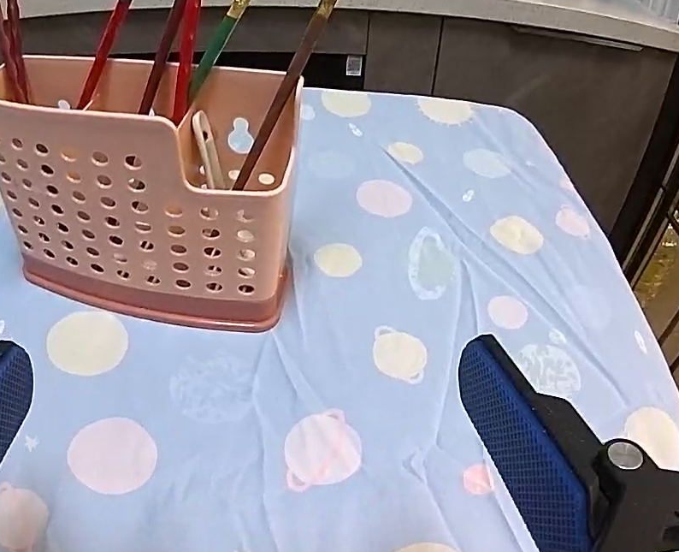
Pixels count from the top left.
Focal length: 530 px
Farther one, the pale spoon at pixel 206,152 or the surface at 18,374?
a) the pale spoon at pixel 206,152
b) the surface at 18,374

a

Farther one, the surface at 301,469 or the surface at 605,284?
a) the surface at 605,284
b) the surface at 301,469

a

Farther one, the surface at 497,149 or the surface at 97,542?
a) the surface at 97,542
b) the surface at 497,149

b

Could you estimate how far the surface at 316,456 is from the camera?
a) 134 mm
b) 274 mm

b

Is the surface at 156,501 more distant from the camera than 100 mm?
a) Yes
b) No

a

dist the pale spoon at pixel 206,152 to the surface at 301,469?
a) 90 mm
b) 45 mm
c) 183 mm

c

